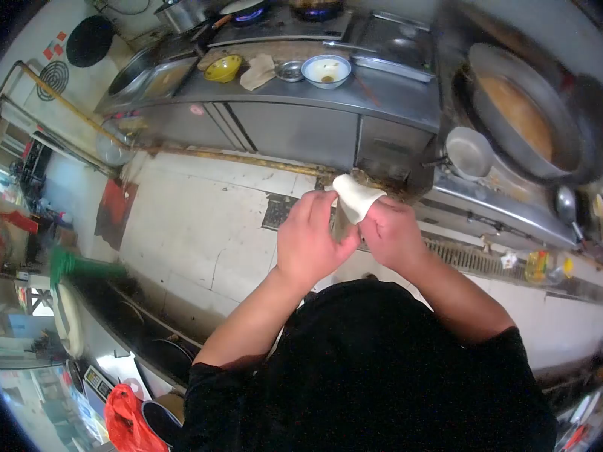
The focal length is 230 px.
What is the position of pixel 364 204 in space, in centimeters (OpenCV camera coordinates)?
(7.9, -2.8, 28.7)

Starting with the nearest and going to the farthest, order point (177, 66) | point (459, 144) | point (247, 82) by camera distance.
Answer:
point (459, 144), point (247, 82), point (177, 66)

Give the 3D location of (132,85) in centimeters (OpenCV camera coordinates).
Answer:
(-135.2, -108.9, 119.8)

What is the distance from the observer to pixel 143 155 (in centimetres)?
184.1

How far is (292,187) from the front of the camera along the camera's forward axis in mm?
1553

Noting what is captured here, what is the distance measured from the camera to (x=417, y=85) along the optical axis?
0.752 metres

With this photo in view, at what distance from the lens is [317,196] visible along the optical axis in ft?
0.989

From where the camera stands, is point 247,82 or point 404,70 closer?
point 404,70

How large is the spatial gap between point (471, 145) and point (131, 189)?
260.5 cm

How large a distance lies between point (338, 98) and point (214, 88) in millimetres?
646

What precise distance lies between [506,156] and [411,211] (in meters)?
0.964

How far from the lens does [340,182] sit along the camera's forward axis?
0.307 m

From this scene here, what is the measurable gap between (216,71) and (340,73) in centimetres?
60.8

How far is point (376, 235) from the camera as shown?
27.8cm

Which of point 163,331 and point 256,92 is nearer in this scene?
point 256,92

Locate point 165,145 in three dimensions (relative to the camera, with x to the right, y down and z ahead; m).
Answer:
(-1.334, -0.770, 1.875)

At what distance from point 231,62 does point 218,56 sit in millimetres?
192

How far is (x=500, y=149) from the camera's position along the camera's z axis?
70.4 centimetres

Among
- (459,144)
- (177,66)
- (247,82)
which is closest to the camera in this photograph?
(459,144)

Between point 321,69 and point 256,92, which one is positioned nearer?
point 321,69

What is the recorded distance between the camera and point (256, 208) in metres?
1.566

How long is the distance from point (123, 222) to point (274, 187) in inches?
62.65

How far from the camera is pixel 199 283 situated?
60.80 inches
